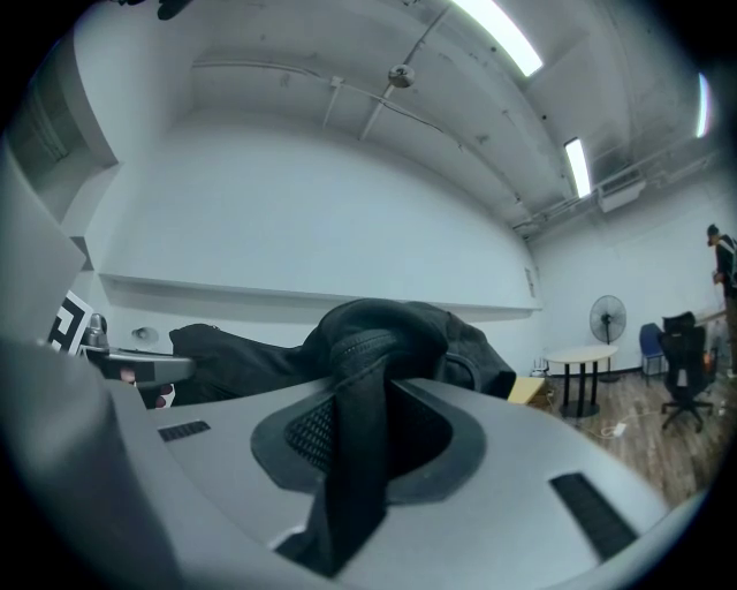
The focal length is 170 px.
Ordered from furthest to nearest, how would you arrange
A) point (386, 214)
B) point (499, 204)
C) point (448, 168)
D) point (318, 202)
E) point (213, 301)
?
point (499, 204), point (448, 168), point (386, 214), point (318, 202), point (213, 301)

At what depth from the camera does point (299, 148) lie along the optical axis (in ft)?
3.345

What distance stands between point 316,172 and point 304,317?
0.977m

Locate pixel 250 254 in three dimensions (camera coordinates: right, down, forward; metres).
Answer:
(-0.597, -0.187, 0.750)

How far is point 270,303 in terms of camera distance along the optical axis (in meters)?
0.869

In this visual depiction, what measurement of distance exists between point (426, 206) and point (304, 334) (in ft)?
4.802

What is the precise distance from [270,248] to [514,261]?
123.55 inches

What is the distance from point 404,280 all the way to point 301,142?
1326 mm

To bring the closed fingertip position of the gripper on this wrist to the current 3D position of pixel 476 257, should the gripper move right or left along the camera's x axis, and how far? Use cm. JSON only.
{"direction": "right", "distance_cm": 113.1}

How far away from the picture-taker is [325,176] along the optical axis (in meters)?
1.054

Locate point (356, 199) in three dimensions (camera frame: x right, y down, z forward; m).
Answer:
(-0.100, -0.642, 1.125)

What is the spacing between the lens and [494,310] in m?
1.839

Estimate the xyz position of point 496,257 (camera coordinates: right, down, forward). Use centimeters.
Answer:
(163.2, -44.2, 192.9)

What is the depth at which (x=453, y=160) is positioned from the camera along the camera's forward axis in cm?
157.8

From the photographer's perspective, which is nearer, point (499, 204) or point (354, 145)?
point (354, 145)

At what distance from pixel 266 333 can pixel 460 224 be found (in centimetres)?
197.9

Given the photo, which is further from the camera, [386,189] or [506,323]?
[506,323]

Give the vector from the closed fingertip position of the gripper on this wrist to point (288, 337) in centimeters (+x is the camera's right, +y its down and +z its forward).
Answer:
(-43.8, 19.3, 76.4)

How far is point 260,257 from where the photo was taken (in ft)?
2.532

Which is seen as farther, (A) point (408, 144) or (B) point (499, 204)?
(B) point (499, 204)

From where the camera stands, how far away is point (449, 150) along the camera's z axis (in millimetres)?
1456

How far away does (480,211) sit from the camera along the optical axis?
205.5cm

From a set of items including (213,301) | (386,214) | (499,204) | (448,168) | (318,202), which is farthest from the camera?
(499,204)

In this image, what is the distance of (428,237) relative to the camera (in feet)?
4.486

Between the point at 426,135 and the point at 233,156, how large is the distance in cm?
168.2

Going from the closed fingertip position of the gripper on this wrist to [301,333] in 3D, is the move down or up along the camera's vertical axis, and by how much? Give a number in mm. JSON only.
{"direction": "down", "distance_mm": 179}

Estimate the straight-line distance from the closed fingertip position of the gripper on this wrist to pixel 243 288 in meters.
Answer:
0.868
